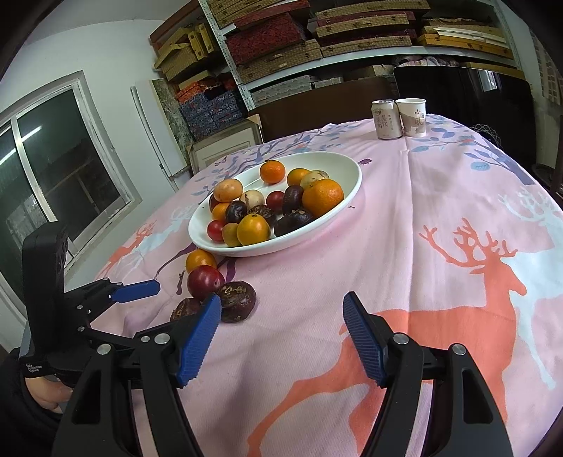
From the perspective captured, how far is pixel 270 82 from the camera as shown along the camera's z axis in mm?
1195

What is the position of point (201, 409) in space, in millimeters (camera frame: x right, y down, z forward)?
(-59, 131, 109)

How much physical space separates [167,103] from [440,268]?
6.240 ft

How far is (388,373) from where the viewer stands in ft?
0.185

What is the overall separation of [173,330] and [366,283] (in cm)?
14.4

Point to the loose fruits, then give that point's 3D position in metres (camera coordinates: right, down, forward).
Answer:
(206, 281), at (-0.072, 0.050, 0.194)

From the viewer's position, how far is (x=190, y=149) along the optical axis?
152.2cm

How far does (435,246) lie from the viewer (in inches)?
6.29

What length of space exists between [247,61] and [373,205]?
4.227ft

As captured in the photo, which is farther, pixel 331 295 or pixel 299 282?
pixel 299 282

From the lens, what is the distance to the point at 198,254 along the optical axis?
231mm

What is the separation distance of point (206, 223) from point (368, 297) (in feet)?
0.856

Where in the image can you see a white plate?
[346, 195]

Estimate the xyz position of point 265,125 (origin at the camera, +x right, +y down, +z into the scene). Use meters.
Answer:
(-0.101, -0.658, 1.282)

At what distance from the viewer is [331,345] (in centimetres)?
13.0

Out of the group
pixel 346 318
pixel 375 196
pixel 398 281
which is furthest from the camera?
pixel 375 196

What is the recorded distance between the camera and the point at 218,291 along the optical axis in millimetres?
189

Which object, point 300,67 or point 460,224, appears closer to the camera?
point 460,224

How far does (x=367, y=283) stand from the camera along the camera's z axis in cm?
16.3
